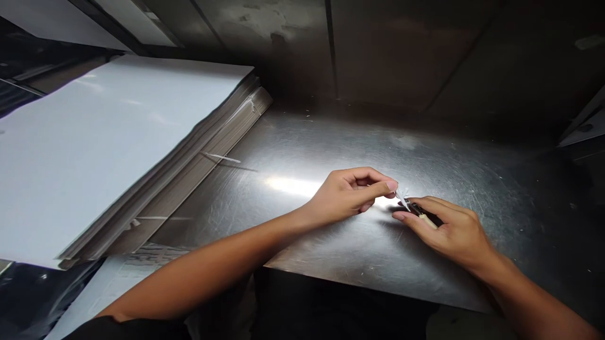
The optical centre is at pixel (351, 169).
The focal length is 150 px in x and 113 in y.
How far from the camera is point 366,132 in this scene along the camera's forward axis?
1.251 feet

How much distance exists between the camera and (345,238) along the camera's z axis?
26.1 cm

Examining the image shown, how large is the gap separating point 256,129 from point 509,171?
0.62 meters

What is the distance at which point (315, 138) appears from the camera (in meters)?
0.37

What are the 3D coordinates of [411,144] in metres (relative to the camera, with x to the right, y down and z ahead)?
(0.148, -0.083, 0.368)

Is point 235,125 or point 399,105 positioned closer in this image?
point 235,125

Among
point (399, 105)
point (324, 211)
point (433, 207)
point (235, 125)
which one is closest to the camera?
point (324, 211)

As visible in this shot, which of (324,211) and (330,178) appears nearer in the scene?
(324,211)

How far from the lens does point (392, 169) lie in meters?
0.33

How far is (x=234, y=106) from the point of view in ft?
1.05

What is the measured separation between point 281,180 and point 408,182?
26.7 centimetres

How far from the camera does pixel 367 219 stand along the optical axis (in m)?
0.28

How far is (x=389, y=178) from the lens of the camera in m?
0.21

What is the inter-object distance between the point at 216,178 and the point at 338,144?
0.28 meters

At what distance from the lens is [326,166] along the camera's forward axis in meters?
0.33

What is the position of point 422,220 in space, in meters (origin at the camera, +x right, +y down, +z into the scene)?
(0.099, 0.093, 0.209)

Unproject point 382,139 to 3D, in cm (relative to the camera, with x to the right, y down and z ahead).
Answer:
(7.8, -10.1, 37.4)

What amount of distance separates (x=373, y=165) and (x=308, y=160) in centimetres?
14.5

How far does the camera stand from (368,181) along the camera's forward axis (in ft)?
0.77

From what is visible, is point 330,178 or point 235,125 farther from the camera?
point 235,125

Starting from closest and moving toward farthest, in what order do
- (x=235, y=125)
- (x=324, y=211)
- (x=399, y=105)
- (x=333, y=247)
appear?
(x=324, y=211) → (x=333, y=247) → (x=235, y=125) → (x=399, y=105)

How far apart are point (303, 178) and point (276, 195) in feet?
0.22

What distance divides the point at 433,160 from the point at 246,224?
418 millimetres
